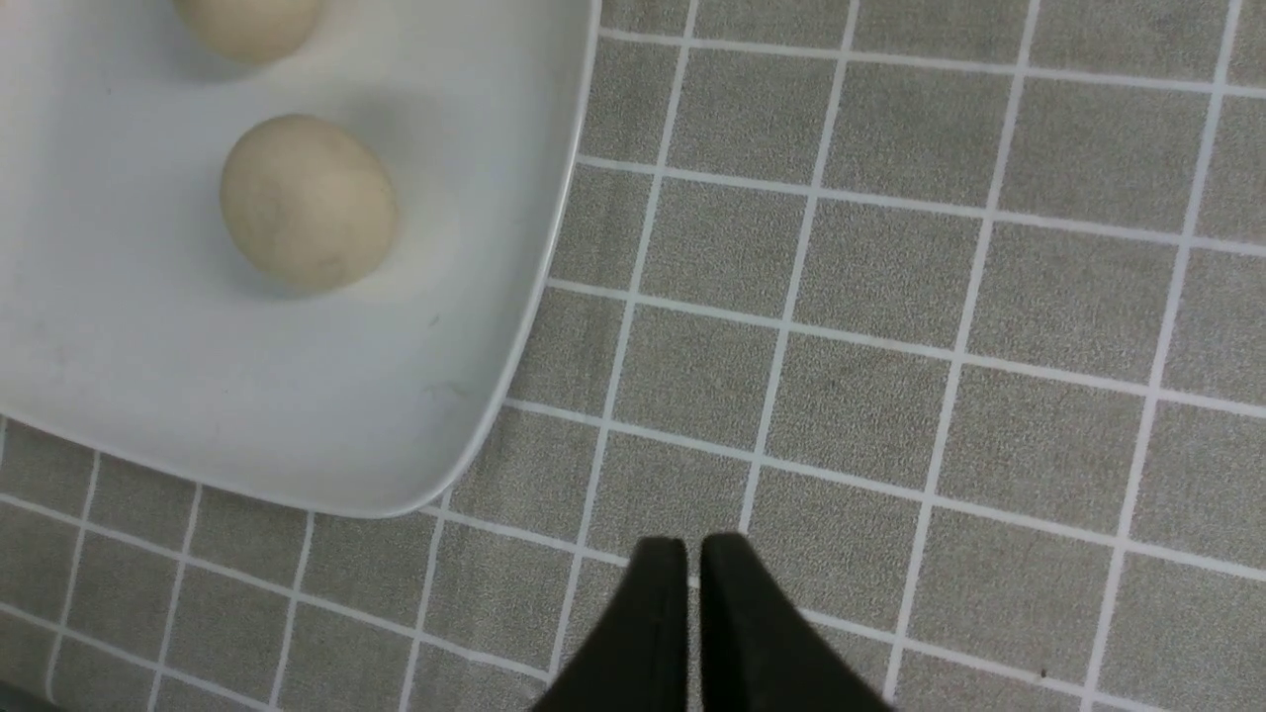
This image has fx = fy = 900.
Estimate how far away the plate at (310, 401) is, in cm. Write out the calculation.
Real span ~ 16.0 cm
Opposite edges: (299, 51), (299, 506)
Span in pixels = 506 - 51 = 455 px
Depth = focal length * real span / span in pixels = 900 * 16.0 / 455 = 31.6 cm
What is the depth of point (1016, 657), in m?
0.243
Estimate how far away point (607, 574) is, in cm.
28.0
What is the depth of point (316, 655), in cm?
30.9
